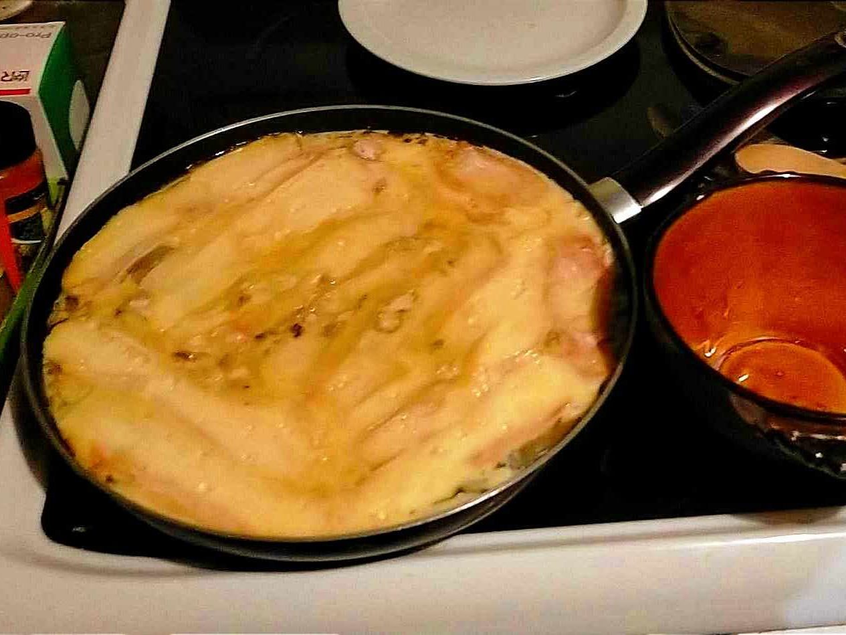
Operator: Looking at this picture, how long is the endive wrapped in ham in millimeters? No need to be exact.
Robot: 255 mm.
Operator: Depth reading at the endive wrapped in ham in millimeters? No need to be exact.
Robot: 623 mm.
